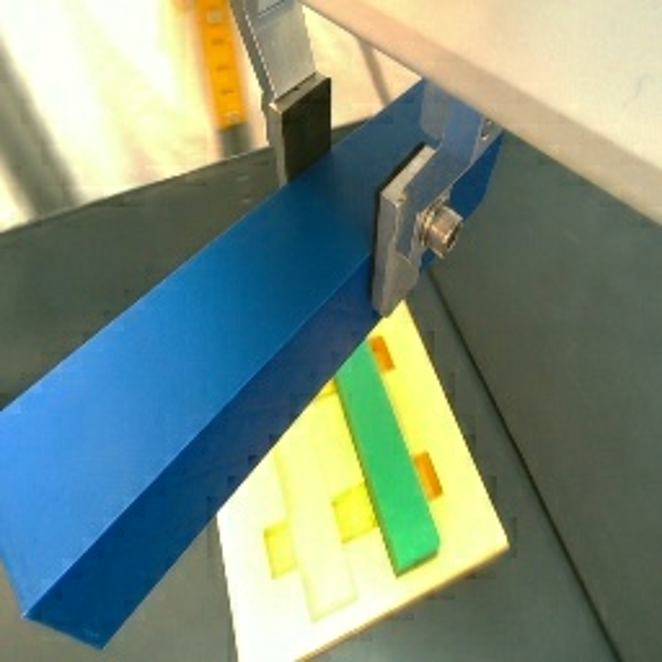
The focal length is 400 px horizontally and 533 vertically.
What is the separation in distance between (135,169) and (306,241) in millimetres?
441

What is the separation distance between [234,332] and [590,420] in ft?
1.250

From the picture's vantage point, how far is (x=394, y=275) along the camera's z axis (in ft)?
0.430

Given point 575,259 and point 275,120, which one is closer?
point 275,120

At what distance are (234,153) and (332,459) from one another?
282 mm

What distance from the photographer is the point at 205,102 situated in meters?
0.453

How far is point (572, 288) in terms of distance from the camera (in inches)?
15.51

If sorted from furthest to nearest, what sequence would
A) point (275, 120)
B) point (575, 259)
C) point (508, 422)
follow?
point (508, 422) → point (575, 259) → point (275, 120)

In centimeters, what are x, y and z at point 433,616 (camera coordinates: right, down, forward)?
(9.9, 19.4, 36.1)

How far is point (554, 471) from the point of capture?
0.389 metres

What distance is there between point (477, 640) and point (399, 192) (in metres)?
0.354

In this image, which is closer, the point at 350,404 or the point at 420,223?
the point at 420,223

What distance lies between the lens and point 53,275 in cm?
40.0

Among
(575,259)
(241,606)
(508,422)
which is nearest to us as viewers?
(241,606)

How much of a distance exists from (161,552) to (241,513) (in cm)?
25.2

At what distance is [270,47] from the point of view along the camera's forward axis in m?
0.131

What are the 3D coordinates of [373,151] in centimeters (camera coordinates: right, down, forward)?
(2.0, -5.4, 16.0)

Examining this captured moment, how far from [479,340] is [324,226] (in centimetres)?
36.9

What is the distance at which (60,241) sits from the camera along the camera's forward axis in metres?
0.387

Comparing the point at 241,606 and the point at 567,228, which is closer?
the point at 241,606

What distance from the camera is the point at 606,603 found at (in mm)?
350

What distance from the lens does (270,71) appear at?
13.3 centimetres

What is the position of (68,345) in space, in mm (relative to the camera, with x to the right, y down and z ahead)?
(-284, 12, 446)
